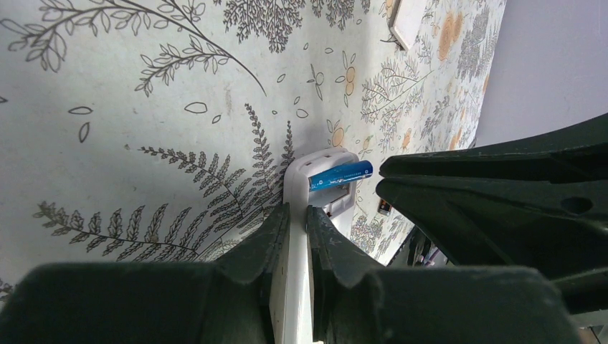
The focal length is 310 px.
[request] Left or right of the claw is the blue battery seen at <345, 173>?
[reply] right
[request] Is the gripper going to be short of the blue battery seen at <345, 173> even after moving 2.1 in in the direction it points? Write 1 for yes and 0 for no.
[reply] 0
